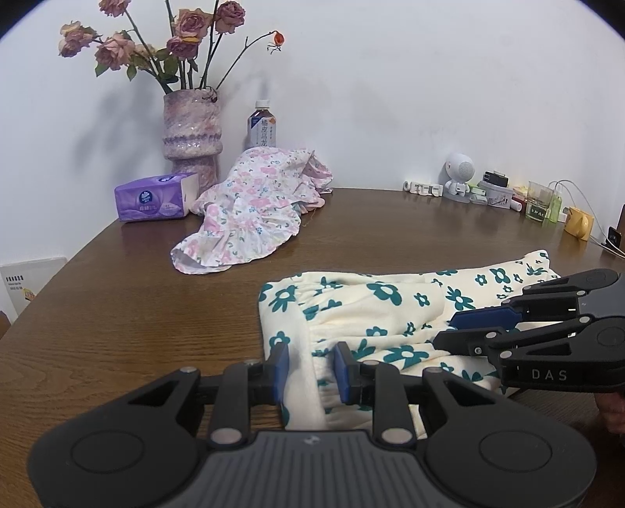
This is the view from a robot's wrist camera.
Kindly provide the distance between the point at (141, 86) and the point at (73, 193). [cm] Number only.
34.7

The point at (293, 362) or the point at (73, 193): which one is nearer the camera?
point at (293, 362)

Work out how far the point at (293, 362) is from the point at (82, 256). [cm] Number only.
37.9

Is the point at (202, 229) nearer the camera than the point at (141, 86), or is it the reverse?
point at (202, 229)

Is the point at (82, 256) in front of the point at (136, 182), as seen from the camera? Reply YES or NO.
YES

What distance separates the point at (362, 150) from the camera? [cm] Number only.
67.7

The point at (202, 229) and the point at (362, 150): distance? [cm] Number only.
49.8

